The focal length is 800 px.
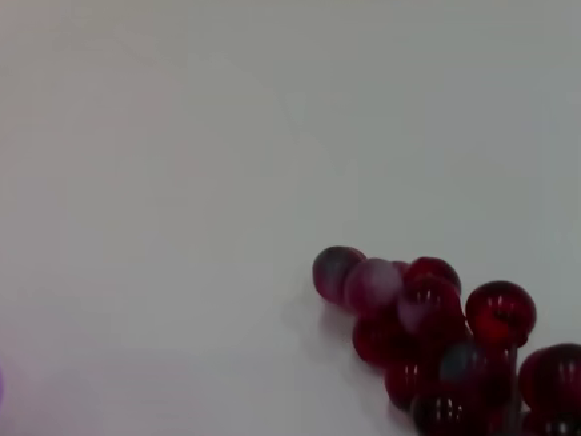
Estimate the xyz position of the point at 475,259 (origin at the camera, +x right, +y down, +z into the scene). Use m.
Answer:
(0.068, 0.015, 0.298)

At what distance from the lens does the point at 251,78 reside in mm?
411

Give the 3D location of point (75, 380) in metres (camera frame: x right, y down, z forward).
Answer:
(-0.071, 0.054, 0.264)

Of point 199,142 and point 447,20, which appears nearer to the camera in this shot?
point 199,142

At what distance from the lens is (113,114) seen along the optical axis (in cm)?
39.3

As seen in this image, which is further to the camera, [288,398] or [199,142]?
[199,142]

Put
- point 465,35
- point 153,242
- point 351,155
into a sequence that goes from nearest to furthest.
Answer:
point 153,242 < point 351,155 < point 465,35

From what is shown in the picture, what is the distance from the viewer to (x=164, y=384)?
0.261 meters

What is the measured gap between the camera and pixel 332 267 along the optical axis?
0.267 metres

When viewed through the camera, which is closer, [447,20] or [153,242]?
[153,242]

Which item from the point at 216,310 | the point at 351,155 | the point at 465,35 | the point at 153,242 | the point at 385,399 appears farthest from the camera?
the point at 465,35

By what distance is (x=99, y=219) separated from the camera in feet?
1.084

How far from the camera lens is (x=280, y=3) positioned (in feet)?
1.553

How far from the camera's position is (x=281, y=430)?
24.4cm

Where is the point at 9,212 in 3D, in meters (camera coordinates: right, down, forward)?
(-0.117, -0.002, 0.337)

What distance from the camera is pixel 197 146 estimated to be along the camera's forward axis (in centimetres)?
36.7

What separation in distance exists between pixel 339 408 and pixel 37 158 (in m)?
0.196

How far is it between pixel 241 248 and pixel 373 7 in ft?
0.685

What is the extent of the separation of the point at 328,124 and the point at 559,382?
19.0cm

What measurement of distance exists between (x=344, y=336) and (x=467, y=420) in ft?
0.227

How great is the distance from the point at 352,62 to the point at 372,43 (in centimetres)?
2.1

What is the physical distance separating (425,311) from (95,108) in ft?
0.743

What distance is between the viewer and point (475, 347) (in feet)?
0.737
